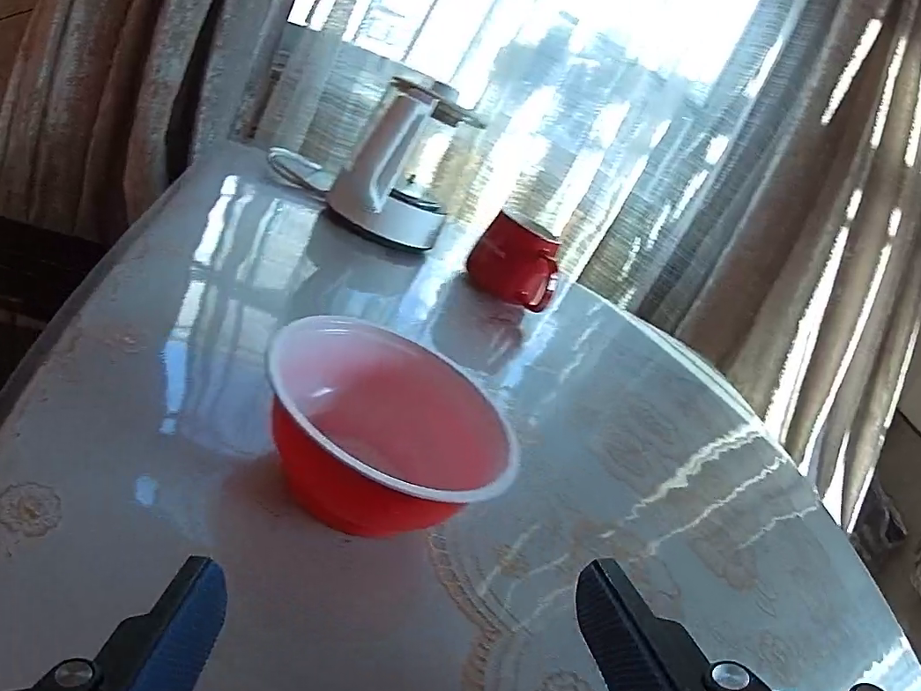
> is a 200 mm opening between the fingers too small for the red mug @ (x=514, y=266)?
Nope.
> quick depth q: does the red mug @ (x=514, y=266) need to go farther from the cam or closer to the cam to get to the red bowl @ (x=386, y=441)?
Closer.
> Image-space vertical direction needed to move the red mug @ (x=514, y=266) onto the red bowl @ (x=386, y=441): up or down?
Down.
